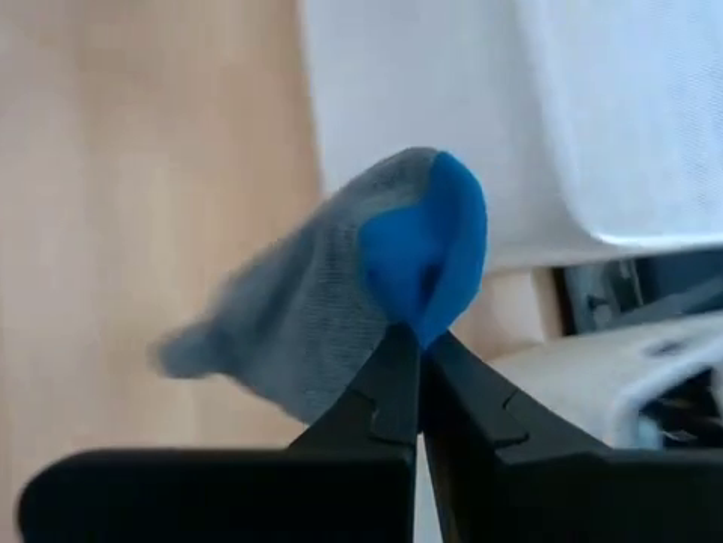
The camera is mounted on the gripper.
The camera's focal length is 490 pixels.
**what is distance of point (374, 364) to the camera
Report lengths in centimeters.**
The camera sees point (374, 364) at a depth of 8.4 cm.

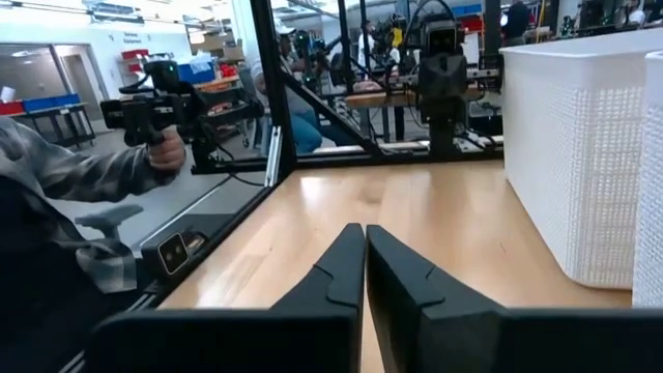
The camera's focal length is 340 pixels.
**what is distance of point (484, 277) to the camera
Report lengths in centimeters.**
The camera sees point (484, 277) at a depth of 35.4 cm.

